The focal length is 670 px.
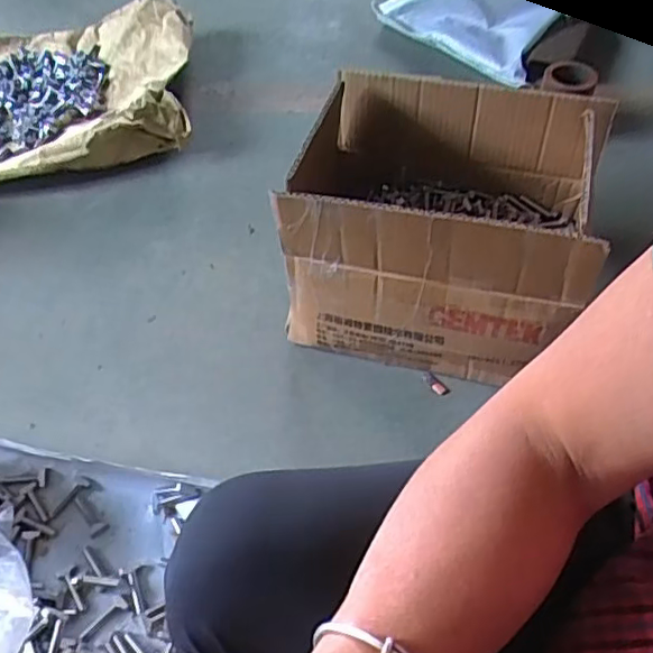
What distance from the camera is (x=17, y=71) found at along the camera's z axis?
126.6cm

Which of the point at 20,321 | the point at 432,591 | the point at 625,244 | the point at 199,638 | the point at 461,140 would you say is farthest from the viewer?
the point at 625,244

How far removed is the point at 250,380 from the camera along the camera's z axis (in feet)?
2.859

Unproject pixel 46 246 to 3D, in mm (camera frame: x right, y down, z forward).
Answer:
(-428, -123, 1022)

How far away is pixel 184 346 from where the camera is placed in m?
0.903

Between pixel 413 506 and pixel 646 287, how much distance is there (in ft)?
0.474

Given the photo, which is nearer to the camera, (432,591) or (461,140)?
(432,591)

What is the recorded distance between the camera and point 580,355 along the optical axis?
1.019 ft

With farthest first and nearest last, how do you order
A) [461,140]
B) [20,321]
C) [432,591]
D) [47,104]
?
[47,104] → [20,321] → [461,140] → [432,591]

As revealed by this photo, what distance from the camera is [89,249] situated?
1.021 metres

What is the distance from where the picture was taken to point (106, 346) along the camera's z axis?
913 mm

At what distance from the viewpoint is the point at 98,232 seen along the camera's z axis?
3.426 feet

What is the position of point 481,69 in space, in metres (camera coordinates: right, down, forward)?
(0.296, -0.490, 1.273)

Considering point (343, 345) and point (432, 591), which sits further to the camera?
point (343, 345)

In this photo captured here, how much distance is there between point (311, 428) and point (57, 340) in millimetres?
382

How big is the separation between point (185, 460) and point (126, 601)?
164 mm

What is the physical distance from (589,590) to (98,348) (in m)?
0.727

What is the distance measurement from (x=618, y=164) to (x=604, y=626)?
2.895 feet

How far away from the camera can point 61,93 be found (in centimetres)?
121.3

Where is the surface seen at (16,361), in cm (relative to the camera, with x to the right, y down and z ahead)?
(-41.8, 4.8, 90.1)

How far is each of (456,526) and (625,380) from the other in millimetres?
99

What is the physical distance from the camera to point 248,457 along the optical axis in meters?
0.795

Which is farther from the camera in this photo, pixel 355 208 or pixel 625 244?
pixel 625 244
